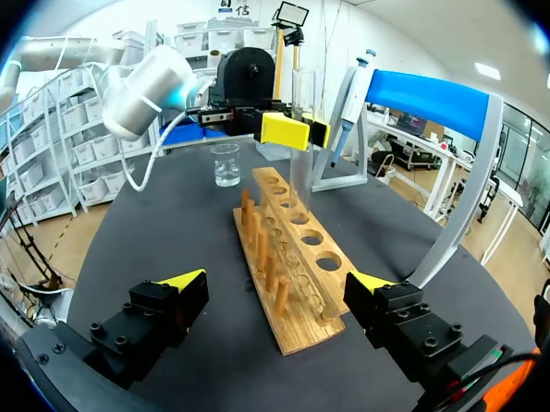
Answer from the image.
### Please give distance of the surface at (326, 121) from the surface at (140, 255). (Unit: cm)
280.2 centimeters

### How far is the surface at (121, 182) from me, looking through this camera? (Unit: cm)
156.6 centimeters

### please estimate depth for the surface at (410, 81)
(Unit: cm)
18.8 centimeters

### Of the surface at (199, 138) and the surface at (326, 121), is the latter farther from the camera? True or false?
True

### How far off is the surface at (140, 255) from whoever took this picture? (Unit: cm)
24.6 centimeters

### What distance is the surface at (152, 263) from the camera at? (Unit: cm)
23.7 centimeters

### Report the depth value at the surface at (232, 56). (Unit: cm)
16.6 centimeters

